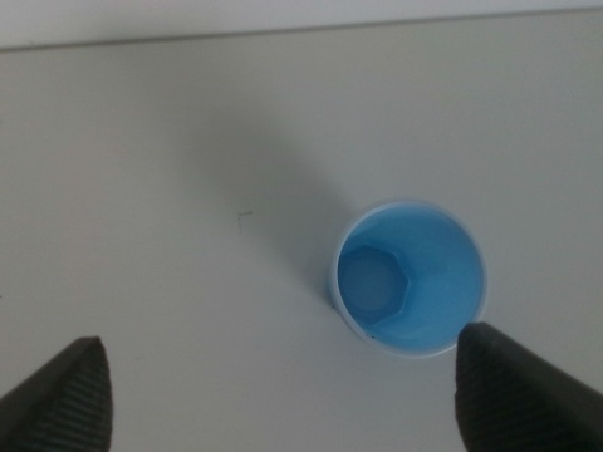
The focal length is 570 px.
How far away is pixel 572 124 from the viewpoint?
37.5 cm

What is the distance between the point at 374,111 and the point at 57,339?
0.23 meters

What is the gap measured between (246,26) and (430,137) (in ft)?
0.44

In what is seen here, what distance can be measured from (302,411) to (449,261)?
11.6 cm

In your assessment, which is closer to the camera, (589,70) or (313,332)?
(313,332)

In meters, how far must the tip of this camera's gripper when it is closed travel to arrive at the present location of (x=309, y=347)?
0.21

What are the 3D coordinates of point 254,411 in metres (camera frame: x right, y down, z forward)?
(-0.026, 0.102, 0.312)

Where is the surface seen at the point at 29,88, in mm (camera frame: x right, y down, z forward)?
(-163, -83, 336)

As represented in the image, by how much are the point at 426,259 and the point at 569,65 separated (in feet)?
0.60

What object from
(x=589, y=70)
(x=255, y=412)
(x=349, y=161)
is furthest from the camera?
(x=589, y=70)

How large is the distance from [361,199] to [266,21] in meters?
0.12

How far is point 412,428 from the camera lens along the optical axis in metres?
0.32

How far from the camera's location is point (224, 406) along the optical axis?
31.1 centimetres

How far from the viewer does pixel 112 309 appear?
0.31 metres

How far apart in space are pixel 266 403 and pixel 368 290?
0.282 ft

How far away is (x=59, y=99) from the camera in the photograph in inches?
13.25

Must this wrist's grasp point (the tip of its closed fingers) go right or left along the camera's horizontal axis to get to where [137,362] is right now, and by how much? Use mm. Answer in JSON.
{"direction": "left", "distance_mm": 89}

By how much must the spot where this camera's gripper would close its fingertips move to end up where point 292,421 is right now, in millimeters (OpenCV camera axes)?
(-3, 78, 194)

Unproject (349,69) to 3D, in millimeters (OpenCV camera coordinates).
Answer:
(30, -99, 362)

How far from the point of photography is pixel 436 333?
0.887 feet

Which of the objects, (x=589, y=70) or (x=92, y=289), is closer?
(x=92, y=289)

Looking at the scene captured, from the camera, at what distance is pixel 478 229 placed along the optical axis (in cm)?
34.9

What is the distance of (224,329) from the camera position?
319 mm

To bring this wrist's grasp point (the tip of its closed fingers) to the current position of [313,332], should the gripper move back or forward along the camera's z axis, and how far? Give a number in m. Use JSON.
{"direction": "forward", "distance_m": 0.206}

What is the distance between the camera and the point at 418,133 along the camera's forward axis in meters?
0.36

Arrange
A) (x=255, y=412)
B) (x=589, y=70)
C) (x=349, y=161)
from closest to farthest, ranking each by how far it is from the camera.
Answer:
(x=255, y=412) < (x=349, y=161) < (x=589, y=70)
